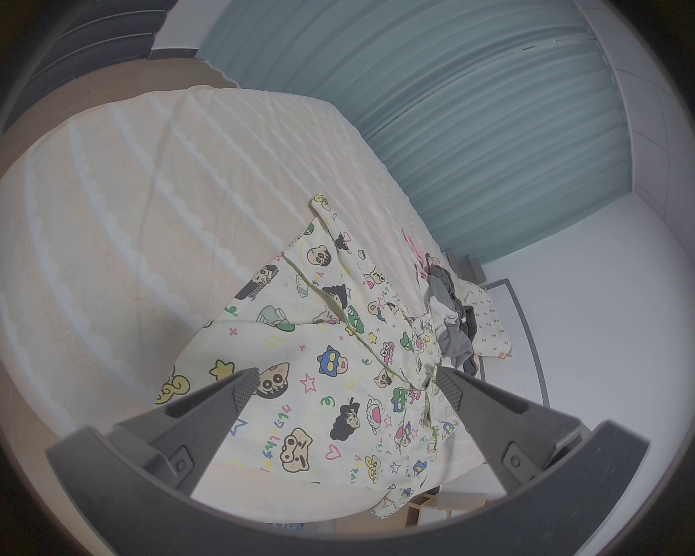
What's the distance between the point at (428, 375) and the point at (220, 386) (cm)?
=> 49.5 cm
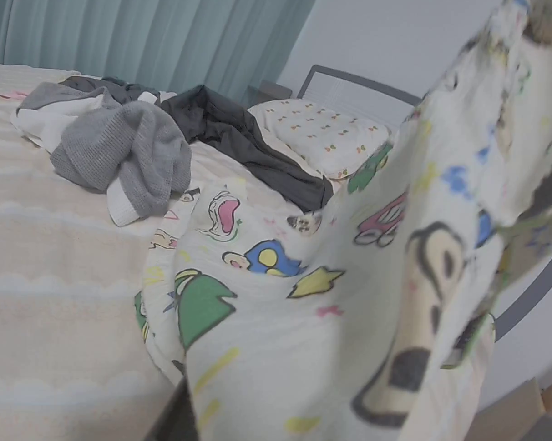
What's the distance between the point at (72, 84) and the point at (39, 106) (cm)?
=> 14.3 cm
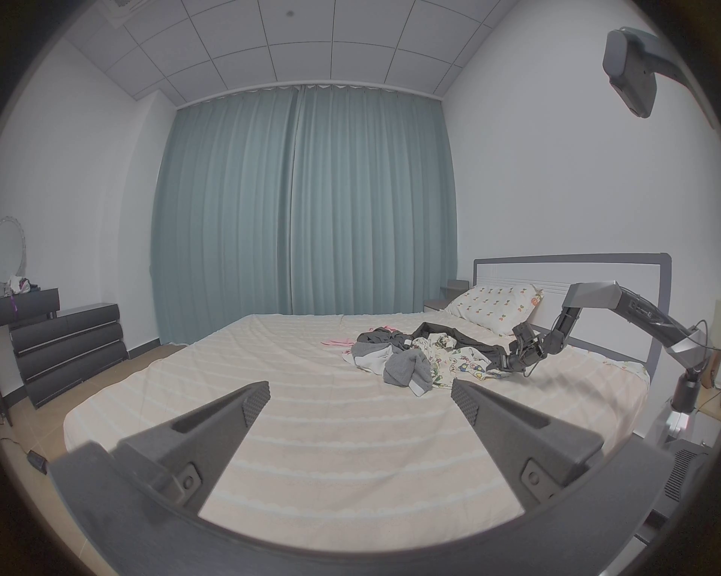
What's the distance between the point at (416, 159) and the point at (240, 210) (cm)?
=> 182.1 cm
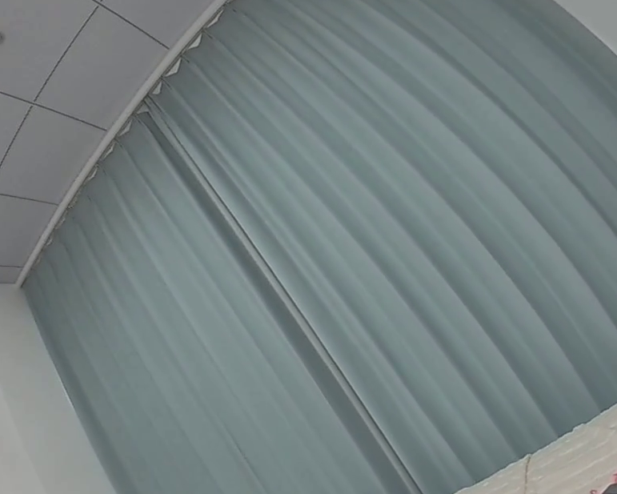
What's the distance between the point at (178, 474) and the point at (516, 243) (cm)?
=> 194.7 cm
